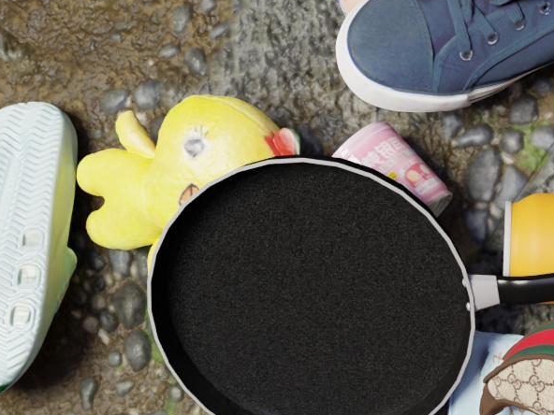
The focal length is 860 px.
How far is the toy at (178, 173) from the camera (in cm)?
64.1
